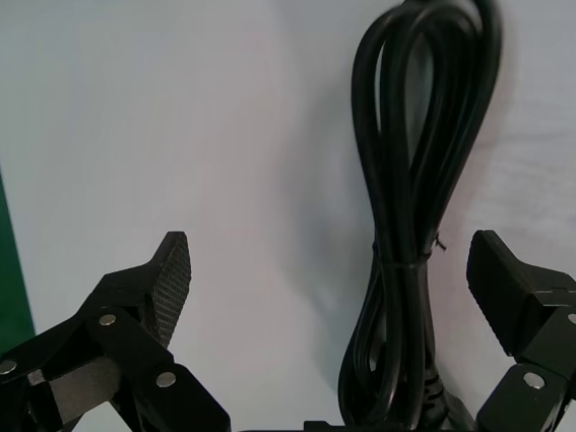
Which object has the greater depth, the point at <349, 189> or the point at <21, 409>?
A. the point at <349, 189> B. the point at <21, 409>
A. the point at <349, 189>
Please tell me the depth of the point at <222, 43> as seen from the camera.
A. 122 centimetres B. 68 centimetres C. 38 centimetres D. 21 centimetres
D. 21 centimetres
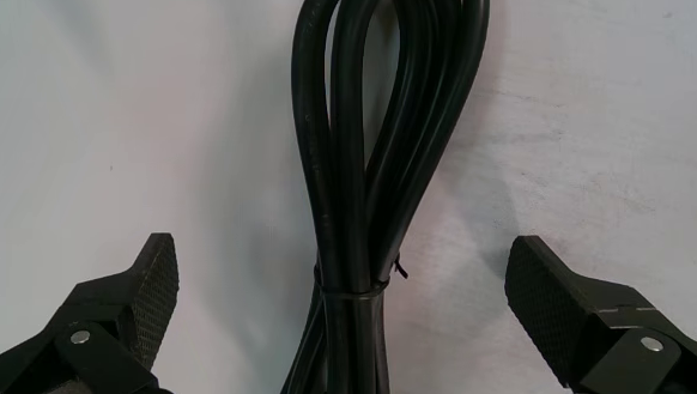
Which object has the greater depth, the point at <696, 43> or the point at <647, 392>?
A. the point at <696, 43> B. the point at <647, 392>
A. the point at <696, 43>
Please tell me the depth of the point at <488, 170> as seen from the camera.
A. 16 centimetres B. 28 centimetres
A. 16 centimetres
